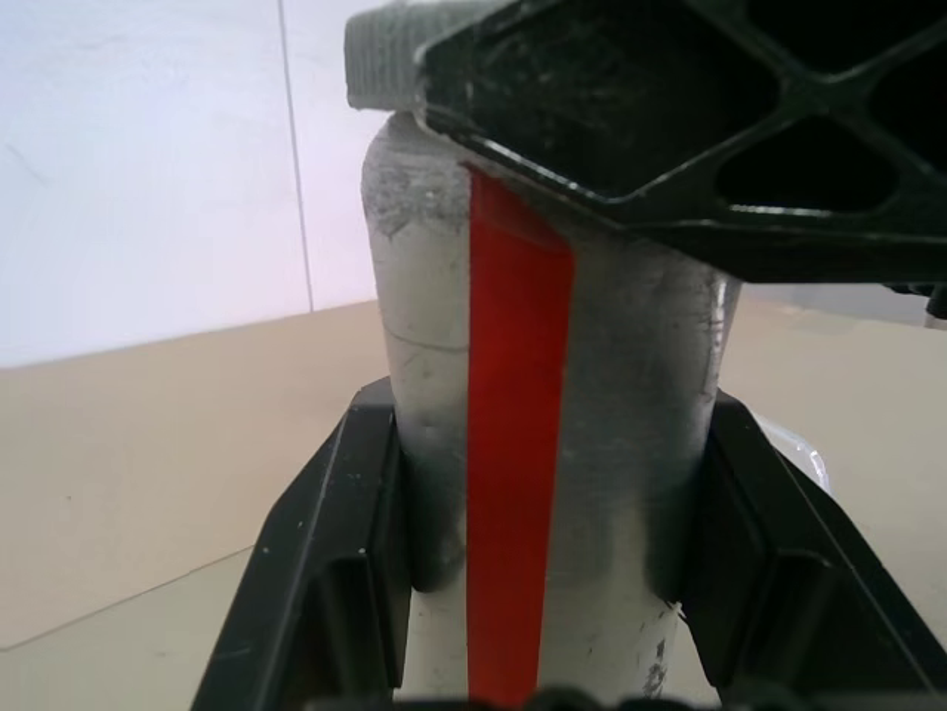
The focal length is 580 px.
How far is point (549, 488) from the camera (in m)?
0.065
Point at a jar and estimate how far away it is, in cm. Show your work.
Pixel: (548, 443)
Edge pixels: (389, 363), (726, 334)
Size in the image = √((726 − 389)² + (363 − 334)²) = 338 px
Real size ≈ 3.8 cm
Distance from the camera = focal length × real size / size in the image = 580 × 3.8 / 338 = 6.5 cm
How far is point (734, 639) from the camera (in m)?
0.065
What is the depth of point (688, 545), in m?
0.077
